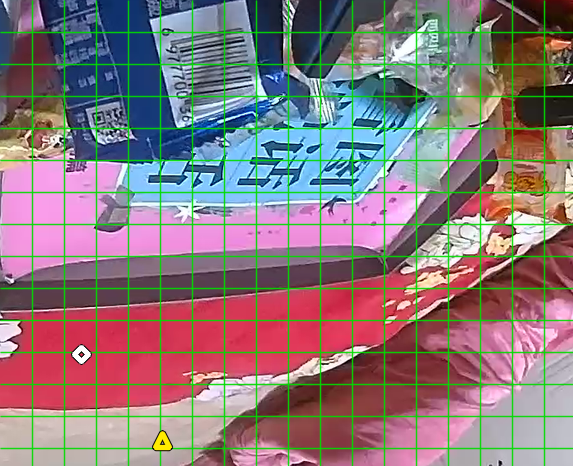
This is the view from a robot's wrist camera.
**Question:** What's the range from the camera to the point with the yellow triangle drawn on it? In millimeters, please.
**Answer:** 1005 mm

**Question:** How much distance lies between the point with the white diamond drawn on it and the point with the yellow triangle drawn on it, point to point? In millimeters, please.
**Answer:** 696 mm

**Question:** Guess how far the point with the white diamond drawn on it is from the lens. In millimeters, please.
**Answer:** 404 mm

